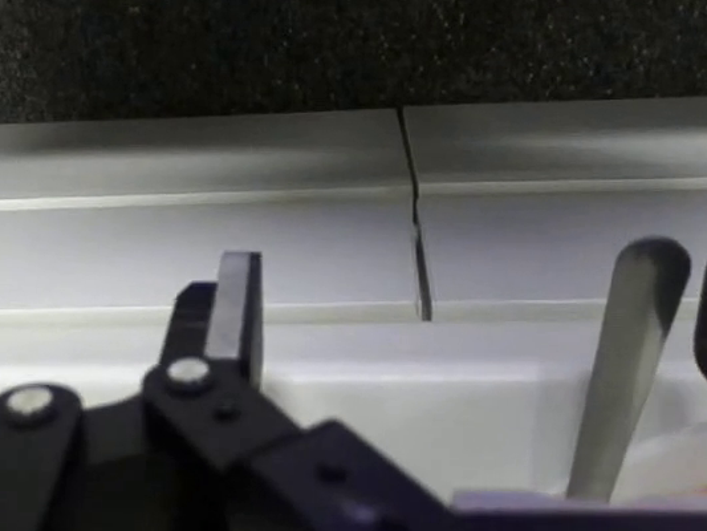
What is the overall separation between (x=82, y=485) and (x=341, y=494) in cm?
3.3

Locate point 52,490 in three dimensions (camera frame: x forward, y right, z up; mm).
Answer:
(96, -30, -22)

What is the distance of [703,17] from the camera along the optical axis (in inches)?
40.39

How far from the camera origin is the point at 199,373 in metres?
0.116

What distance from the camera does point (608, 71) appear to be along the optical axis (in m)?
1.043

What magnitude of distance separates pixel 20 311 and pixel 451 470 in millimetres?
119

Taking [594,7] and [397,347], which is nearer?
[397,347]

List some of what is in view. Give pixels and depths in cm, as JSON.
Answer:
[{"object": "slim grey utensil handle", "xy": [626, 357], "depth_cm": 17.1}]

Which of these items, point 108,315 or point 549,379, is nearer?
point 549,379

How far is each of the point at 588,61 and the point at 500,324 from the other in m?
0.871

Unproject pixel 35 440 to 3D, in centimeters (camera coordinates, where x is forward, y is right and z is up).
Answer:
(10.3, -3.4, -1.9)

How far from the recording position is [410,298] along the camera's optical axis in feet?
0.832

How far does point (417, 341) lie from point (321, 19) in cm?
86.8

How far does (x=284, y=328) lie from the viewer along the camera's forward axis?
23.4 cm

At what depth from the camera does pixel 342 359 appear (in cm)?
21.3

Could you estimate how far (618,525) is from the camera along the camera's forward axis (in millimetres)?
101

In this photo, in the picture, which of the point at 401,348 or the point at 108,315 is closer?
the point at 401,348

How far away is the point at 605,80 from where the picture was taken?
1.046 m
